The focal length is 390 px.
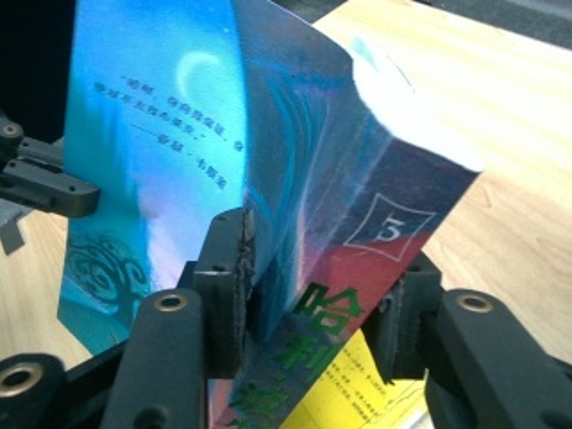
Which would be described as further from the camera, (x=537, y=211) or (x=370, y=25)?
(x=370, y=25)

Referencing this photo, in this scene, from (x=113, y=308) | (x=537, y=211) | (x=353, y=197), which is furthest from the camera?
(x=537, y=211)

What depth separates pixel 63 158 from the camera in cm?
18.5

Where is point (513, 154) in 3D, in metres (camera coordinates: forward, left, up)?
(0.318, -0.182, 0.048)

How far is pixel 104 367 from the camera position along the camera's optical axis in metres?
0.063

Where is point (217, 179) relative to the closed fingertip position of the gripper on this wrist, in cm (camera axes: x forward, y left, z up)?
(4.4, 3.1, 2.1)

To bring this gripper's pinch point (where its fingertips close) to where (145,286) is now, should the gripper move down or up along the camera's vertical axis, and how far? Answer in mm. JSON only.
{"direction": "down", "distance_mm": 30}

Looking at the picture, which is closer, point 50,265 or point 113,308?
point 113,308

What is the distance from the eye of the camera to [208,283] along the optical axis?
2.84 inches

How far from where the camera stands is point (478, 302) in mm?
71

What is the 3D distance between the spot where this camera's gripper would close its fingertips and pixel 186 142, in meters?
0.075

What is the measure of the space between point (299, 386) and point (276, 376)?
1.3 centimetres

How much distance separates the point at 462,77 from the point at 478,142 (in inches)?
3.37

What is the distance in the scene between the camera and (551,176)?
11.82 inches

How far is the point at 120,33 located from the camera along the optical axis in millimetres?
153

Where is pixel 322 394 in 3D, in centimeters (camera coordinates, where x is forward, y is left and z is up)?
(23.1, -2.2, -10.7)

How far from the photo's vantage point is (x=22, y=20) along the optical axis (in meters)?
0.986

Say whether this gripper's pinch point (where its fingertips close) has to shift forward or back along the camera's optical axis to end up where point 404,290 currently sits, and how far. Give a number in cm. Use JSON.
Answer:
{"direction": "back", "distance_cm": 3.8}

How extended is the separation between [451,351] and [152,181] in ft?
0.472

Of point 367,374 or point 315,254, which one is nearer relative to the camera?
point 315,254

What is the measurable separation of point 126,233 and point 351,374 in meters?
0.153

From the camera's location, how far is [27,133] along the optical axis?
1.194m

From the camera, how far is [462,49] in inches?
15.86

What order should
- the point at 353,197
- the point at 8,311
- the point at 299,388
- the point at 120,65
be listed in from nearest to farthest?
the point at 353,197 → the point at 299,388 → the point at 120,65 → the point at 8,311

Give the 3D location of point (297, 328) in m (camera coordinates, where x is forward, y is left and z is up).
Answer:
(0.095, -0.003, -0.028)

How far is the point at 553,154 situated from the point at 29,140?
35.6 cm

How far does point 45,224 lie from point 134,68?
1.011ft
